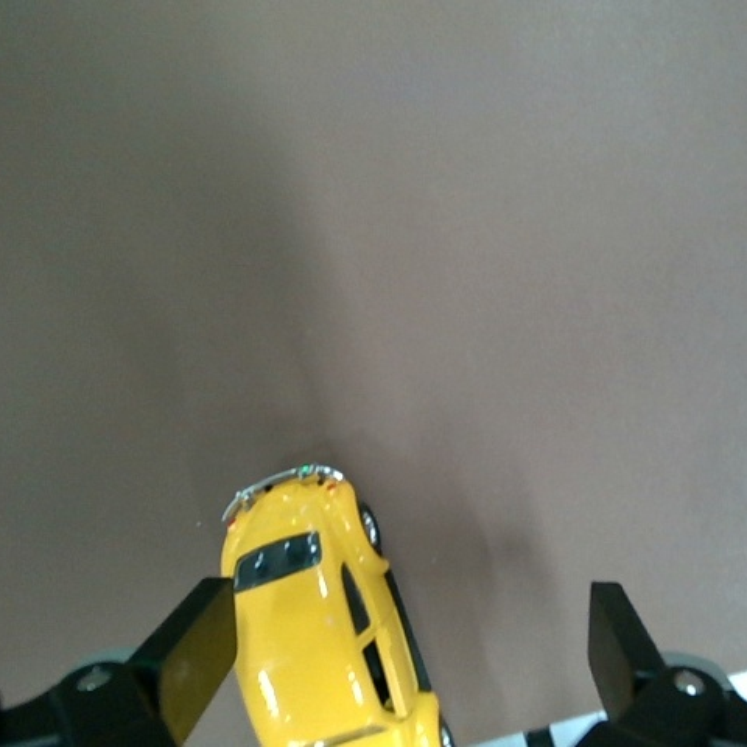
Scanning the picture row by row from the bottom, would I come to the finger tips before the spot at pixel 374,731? no
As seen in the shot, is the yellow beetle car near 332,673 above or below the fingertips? below
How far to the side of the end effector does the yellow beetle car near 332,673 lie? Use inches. left 0.9 inches
